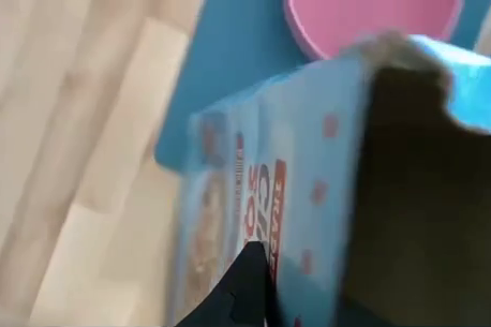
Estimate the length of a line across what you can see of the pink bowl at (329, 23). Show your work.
Actual size ~ 13.6 cm
Edge pixels: (292, 29), (452, 29)
Size in pixels = 452 - 292 = 160 px
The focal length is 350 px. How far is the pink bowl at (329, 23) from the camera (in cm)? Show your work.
Depth = focal length * actual size / size in pixels = 350 * 13.6 / 160 = 29.8 cm
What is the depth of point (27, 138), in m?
0.32
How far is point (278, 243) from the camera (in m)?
0.09
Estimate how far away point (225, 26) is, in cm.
32.9
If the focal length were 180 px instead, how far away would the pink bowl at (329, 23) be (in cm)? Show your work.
Depth = focal length * actual size / size in pixels = 180 * 13.6 / 160 = 15.3 cm
